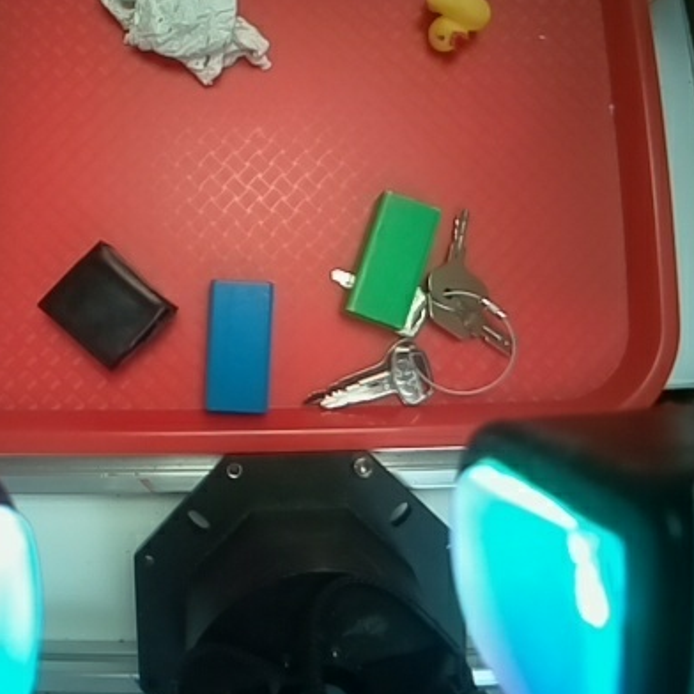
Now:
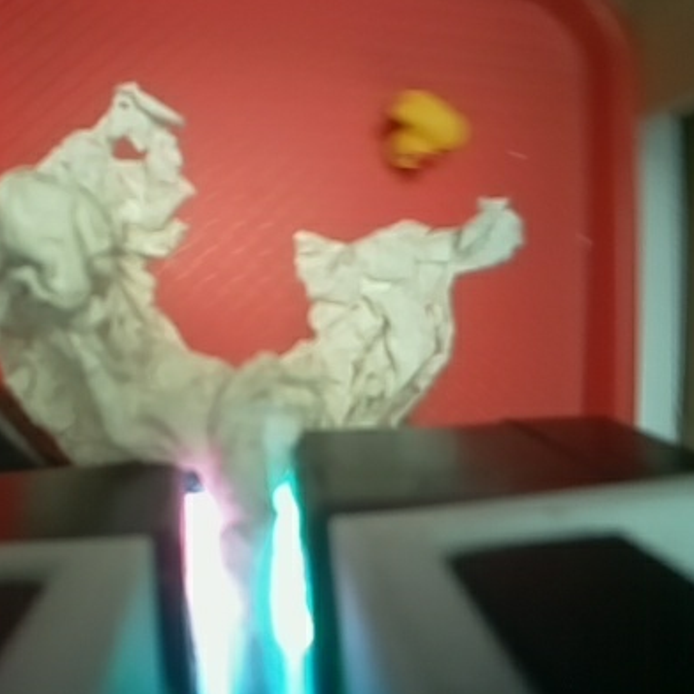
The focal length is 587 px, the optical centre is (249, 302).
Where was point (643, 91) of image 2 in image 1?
out of view
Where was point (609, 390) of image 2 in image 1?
[643, 230]
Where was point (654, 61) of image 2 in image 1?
out of view
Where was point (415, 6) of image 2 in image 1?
out of view
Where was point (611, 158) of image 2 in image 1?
[624, 32]
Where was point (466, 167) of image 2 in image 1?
[496, 50]
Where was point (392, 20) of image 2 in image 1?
out of view
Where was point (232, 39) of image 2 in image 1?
out of view
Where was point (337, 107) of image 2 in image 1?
[379, 7]
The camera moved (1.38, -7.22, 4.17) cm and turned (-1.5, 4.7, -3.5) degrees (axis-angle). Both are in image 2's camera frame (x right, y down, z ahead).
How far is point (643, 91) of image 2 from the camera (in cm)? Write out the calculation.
Match in image 1: out of view, so can't triangulate
Depth ≈ 26.0 cm
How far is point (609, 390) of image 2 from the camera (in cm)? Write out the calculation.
Match in image 1: (643, 230)
Lens distortion: too large to triangulate
Depth ≈ 25.6 cm
